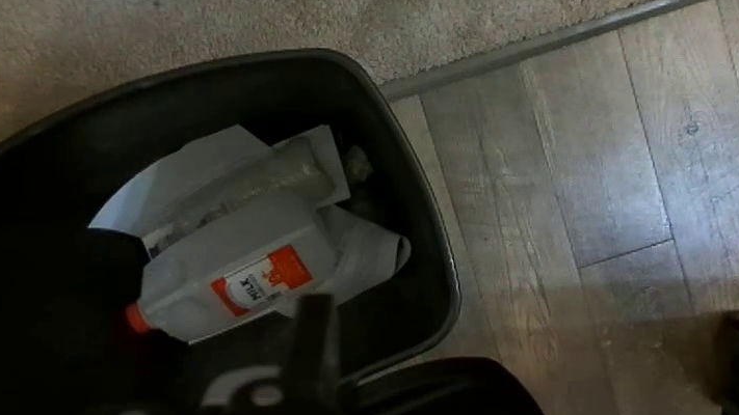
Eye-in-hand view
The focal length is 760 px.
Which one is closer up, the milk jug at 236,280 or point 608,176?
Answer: milk jug at 236,280
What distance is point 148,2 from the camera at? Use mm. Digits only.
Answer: 1115
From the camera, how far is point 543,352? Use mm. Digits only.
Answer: 1174
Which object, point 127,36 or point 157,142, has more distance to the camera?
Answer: point 127,36
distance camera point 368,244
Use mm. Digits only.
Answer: 885
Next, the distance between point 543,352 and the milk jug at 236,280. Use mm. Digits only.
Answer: 540
